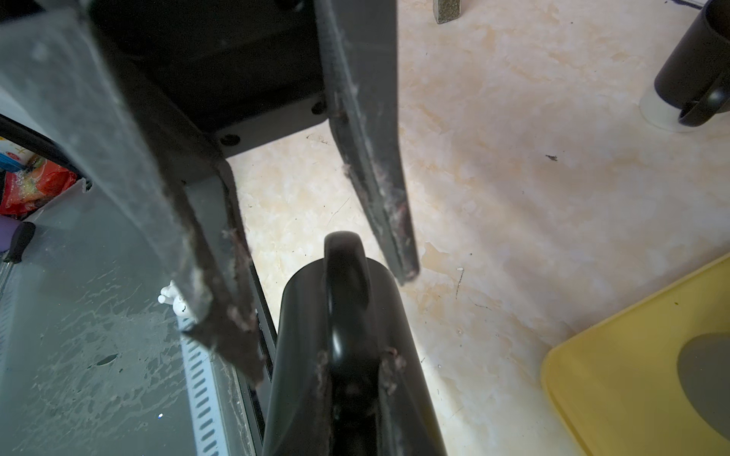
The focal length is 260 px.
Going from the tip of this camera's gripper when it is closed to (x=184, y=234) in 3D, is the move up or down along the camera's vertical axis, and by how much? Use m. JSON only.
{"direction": "up", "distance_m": 0.047}

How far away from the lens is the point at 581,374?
23.4cm

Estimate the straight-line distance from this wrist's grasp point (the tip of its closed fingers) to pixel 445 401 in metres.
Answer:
0.223

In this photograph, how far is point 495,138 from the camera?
0.354 metres

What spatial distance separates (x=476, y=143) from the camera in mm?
360

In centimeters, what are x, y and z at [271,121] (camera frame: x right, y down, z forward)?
(-3.6, -3.8, 11.0)

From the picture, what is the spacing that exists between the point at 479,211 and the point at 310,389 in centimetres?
30.7

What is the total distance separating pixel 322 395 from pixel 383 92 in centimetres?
7.6

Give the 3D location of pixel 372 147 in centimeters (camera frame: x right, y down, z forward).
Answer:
(0.4, -1.6, 6.2)

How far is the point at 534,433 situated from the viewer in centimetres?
22.9

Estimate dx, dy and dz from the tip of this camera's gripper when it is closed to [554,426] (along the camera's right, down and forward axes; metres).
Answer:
(0.179, 0.125, 0.133)

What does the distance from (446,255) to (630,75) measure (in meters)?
0.337

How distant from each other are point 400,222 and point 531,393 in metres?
0.281

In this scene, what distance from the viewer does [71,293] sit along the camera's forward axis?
0.455 metres

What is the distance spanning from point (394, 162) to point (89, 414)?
545 mm

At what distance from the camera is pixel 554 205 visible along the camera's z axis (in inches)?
11.80

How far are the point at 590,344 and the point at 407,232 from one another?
294 millimetres

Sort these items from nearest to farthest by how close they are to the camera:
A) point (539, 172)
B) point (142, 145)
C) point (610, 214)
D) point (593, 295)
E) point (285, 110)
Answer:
point (142, 145), point (285, 110), point (593, 295), point (610, 214), point (539, 172)

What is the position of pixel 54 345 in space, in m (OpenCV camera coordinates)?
(-0.492, 0.200, 0.419)

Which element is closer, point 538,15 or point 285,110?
point 285,110

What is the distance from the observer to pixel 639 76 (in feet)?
1.097

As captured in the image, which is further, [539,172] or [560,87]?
[560,87]

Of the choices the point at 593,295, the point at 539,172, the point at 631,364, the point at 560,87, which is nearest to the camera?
the point at 631,364

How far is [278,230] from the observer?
0.393 meters

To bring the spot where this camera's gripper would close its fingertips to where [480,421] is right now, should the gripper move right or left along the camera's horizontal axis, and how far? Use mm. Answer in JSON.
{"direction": "right", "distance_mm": 121}

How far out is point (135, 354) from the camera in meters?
0.370
